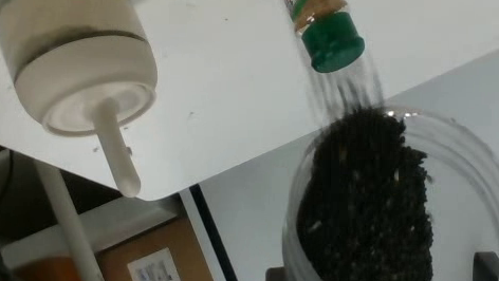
Q: check: width of the green cap < 1.6 centimetres?
A: no
Q: Estimate the camera's range to the green cap. Tell me briefly.
A: The green cap has a depth from the camera of 39.1 centimetres.
